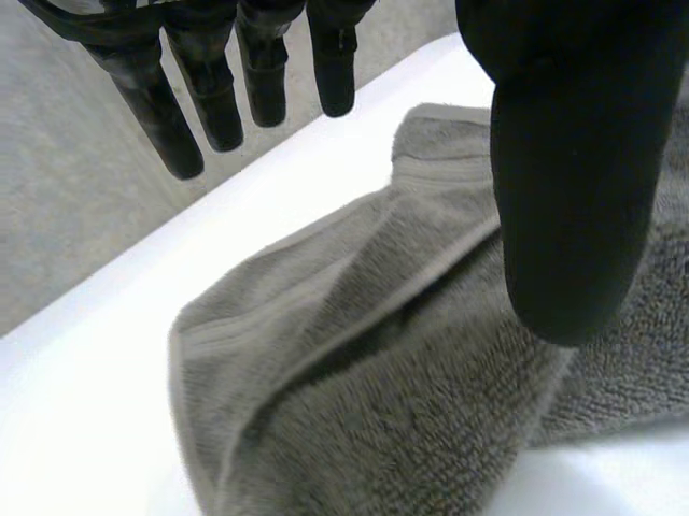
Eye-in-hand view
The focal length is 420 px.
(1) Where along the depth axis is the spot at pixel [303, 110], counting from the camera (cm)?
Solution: Roughly 77.0 centimetres from the viewpoint.
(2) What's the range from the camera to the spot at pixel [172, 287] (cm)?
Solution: I'd estimate 48.7 centimetres.
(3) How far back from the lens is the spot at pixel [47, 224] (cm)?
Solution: Depth: 56.7 centimetres.
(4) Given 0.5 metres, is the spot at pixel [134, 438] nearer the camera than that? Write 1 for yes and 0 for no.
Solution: 1
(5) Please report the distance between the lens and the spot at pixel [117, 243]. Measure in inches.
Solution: Its depth is about 24.5 inches.
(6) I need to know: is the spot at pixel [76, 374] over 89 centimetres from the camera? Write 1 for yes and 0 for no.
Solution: 0
